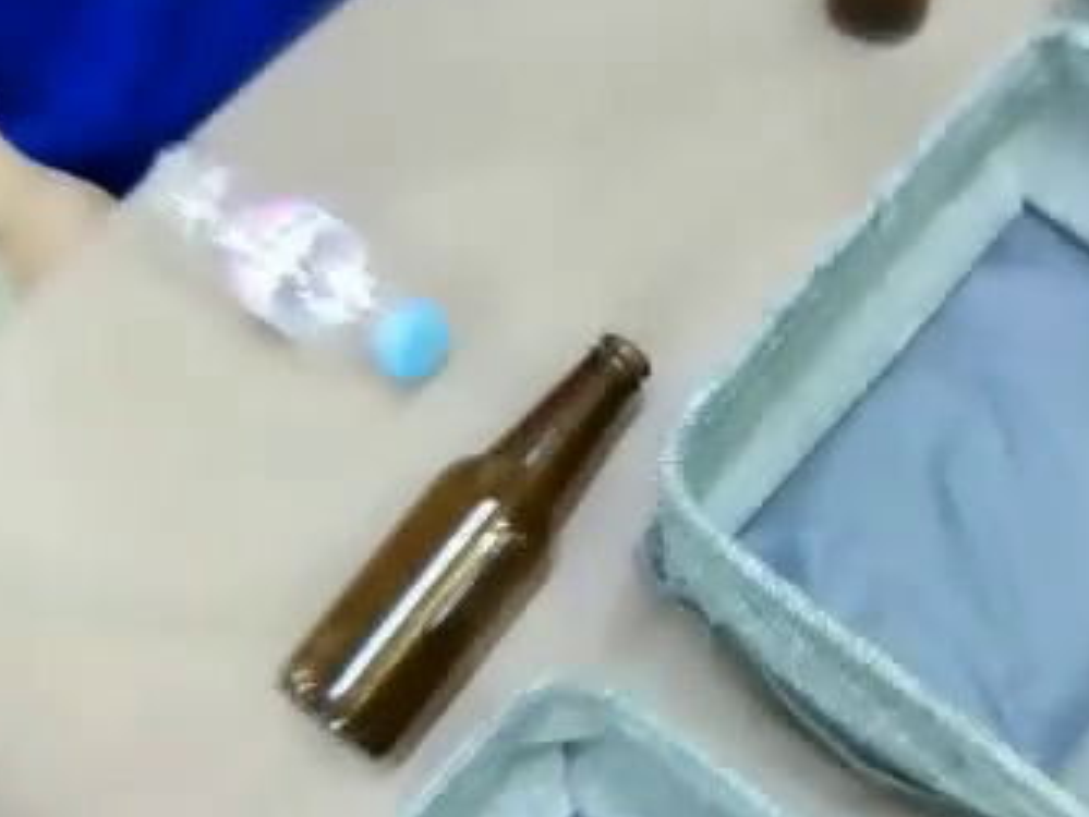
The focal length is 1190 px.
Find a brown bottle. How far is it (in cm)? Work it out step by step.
Location: (456, 566)
Endpoints: (330, 726), (632, 348)
Apparent size = sqrt((632 - 330)^2 + (726 - 348)^2) = 484 px
Physical size: about 18.6 cm
Depth = focal length * physical size / apparent size = 1190 * 18.6 / 484 = 45.7 cm
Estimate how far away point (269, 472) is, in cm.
49.5
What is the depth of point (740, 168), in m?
0.54
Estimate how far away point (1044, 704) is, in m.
0.44
